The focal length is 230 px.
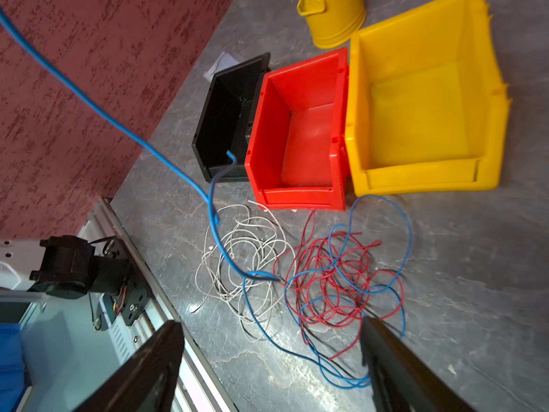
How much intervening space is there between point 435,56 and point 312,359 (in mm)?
362

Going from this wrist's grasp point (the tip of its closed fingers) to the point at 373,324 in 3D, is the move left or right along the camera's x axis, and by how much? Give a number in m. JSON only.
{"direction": "right", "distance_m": 0.040}

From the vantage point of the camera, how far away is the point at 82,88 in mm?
547

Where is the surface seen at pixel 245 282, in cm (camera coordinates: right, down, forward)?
(-4.2, 10.2, 33.4)

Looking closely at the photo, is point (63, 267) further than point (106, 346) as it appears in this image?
No

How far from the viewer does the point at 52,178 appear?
570mm

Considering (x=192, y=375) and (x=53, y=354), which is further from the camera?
(x=53, y=354)

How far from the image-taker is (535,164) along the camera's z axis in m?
0.224

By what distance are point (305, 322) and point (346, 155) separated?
185mm

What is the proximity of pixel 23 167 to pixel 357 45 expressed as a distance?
73.8cm

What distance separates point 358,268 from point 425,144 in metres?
0.157

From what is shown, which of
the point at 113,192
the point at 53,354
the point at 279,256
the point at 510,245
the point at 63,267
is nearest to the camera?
the point at 510,245

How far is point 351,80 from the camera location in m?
0.260

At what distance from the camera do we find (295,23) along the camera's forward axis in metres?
0.470

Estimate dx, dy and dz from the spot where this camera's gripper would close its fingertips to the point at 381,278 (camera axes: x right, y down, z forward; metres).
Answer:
(0.118, 0.025, 0.160)

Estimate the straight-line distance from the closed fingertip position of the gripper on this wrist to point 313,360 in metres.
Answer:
0.206

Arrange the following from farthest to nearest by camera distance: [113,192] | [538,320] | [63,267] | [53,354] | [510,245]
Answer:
[113,192], [53,354], [63,267], [510,245], [538,320]

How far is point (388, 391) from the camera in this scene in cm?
8.3

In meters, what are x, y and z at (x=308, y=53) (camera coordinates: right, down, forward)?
(0.063, -0.261, 0.423)

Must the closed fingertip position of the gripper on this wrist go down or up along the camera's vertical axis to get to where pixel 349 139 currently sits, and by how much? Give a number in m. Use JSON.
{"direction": "up", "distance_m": 0.112}

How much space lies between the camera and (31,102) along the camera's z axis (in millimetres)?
495

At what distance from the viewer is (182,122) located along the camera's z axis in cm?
57.1

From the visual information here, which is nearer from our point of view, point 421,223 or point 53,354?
point 421,223

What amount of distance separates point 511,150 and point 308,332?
0.274 metres

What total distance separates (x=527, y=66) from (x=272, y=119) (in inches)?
11.33

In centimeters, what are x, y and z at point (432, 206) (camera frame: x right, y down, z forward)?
(16.9, 0.1, 25.3)

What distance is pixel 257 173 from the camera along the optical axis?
309 mm
